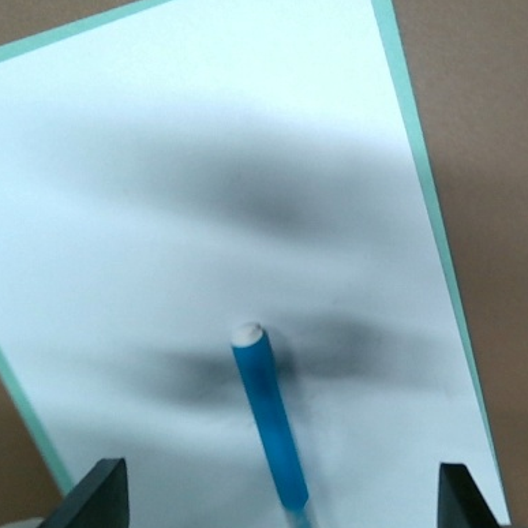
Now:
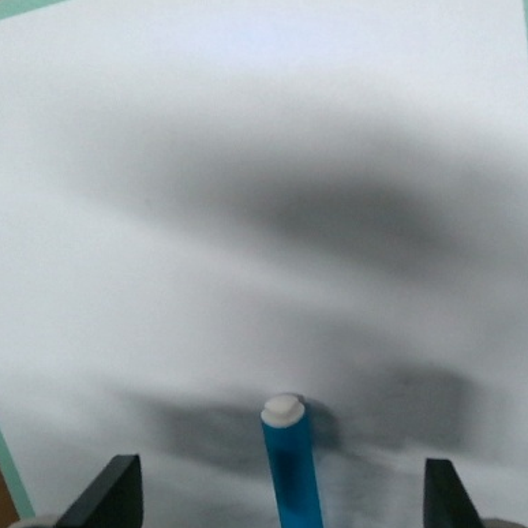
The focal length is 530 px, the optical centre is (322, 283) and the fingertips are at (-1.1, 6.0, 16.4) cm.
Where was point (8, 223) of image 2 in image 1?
[15, 219]
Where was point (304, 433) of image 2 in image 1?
[266, 353]
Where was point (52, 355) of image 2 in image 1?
[62, 322]
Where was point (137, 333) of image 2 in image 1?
[129, 294]
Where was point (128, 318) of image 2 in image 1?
[121, 283]
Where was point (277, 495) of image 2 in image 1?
[251, 404]
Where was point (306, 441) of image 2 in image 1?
[269, 360]
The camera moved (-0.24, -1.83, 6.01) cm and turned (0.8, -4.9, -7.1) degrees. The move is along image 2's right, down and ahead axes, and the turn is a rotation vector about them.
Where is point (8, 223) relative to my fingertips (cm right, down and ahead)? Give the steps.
In image 1: (15, 219)
Lens distortion: small
Corrected for the turn = (15, 219) rotated by (-0.8, 4.9, 7.1) degrees = (82, 196)
Parallax in x = 82 - 8 = 74 px
Pixels from centre = 82 - 322 = -240 px
Depth = (focal length * move right - pixels from centre * move ahead) / parallax = (530 * (-0.24) - (-240) * 6.01) / 74 = (-127.2 - (-1442.4)) / 74 = 1315.2 / 74 = 17.8 cm
Right of the camera = (x - centre x) * depth / focal length = (8 - 322) * 17.8 / 530 = -10.5 cm
Down from the camera = (y - centre y) * depth / focal length = (223 - 283) * 17.8 / 530 = -2.0 cm
From the fingertips = (right, down, depth) - fingertips = (-10.5, -2.0, 17.8) - (-1.1, 6.0, 16.4) = (-9.4, -8.0, 1.4) cm
Would the fingertips close on that exact spot? no
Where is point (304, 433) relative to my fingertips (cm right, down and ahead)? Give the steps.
In image 1: (266, 353)
Lens distortion: small
Corrected for the turn = (266, 353) rotated by (-0.8, 4.9, 7.1) degrees = (303, 355)
Parallax in y = 355 - 433 = -78 px
Pixels from centre = 355 - 283 = 72 px
Depth = (focal length * move down - pixels from centre * move ahead) / parallax = (530 * (-1.83) - 72 * 6.01) / (-78) = (-969.9 - 432.72) / (-78) = -1402.62 / (-78) = 18.0 cm
Right of the camera = (x - centre x) * depth / focal length = (304 - 322) * 18.0 / 530 = -0.6 cm
Down from the camera = (y - centre y) * depth / focal length = (433 - 283) * 18.0 / 530 = 5.1 cm
From the fingertips = (right, down, depth) - fingertips = (-0.6, 5.1, 18.0) - (-1.1, 6.0, 16.4) = (0.5, -0.9, 1.6) cm
Would the fingertips close on that exact spot? no
